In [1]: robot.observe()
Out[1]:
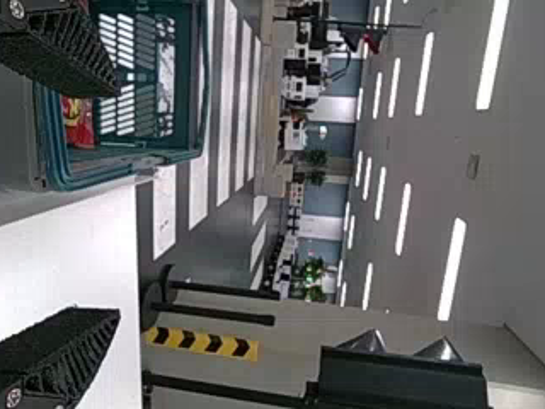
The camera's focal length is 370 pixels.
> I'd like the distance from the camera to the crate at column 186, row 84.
about 0.47 m
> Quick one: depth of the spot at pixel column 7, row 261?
about 0.37 m
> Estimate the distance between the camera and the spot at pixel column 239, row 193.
about 5.44 m
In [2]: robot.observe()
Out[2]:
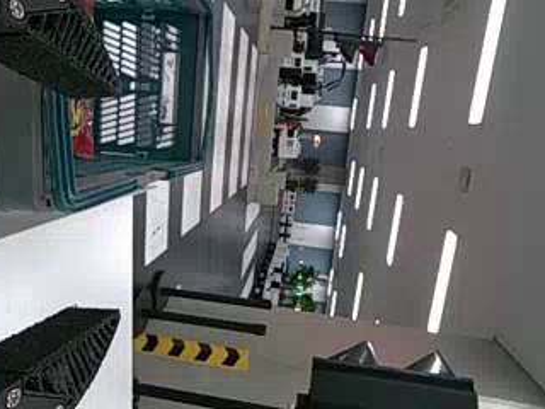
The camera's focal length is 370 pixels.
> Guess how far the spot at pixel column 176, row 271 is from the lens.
about 3.25 m
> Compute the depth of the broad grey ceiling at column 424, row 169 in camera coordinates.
about 5.30 m
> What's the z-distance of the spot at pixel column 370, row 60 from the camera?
about 6.04 m
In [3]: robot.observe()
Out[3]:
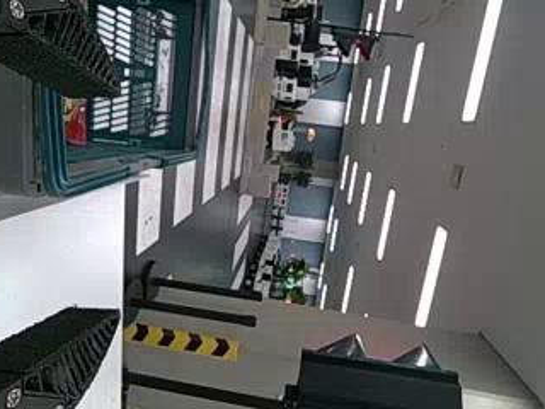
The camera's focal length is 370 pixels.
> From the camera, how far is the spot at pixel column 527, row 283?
about 2.62 m
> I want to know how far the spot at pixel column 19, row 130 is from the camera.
about 0.18 m
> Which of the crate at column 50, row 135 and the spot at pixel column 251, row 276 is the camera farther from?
the spot at pixel column 251, row 276
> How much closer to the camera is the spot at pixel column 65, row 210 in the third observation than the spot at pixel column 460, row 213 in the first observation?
3.64 m
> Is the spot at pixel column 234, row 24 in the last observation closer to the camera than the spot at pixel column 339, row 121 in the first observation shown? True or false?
true
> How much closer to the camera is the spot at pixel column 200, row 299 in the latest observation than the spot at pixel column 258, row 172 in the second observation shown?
3.83 m
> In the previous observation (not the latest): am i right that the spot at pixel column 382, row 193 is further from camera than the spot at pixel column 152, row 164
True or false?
true
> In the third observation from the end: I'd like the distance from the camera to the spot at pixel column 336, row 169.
about 12.39 m
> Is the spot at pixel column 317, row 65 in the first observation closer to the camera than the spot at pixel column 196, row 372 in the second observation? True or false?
false
